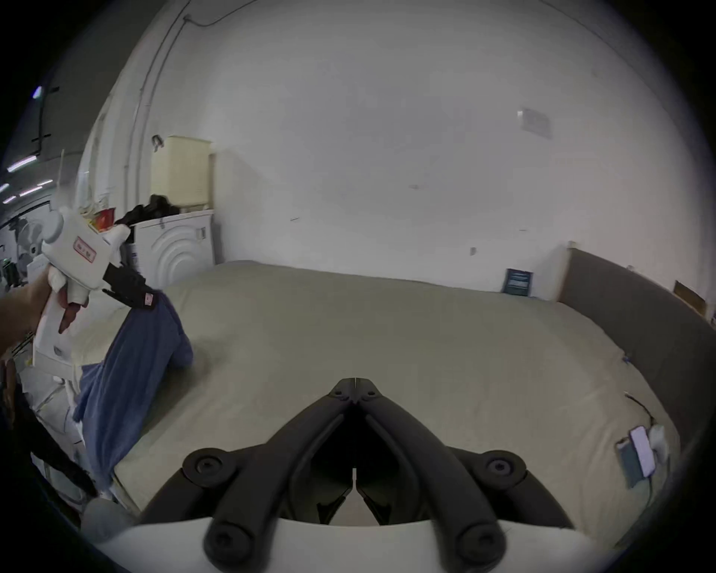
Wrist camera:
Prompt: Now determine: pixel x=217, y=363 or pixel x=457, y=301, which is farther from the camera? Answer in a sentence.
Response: My answer is pixel x=457, y=301.

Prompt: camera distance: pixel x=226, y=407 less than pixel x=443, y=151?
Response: Yes

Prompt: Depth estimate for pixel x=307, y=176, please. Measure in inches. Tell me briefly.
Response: Close to 40.9 inches.

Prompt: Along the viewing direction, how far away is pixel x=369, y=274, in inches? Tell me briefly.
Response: About 44.8 inches.

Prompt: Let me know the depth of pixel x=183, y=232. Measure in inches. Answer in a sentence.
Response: Its depth is about 36.5 inches.

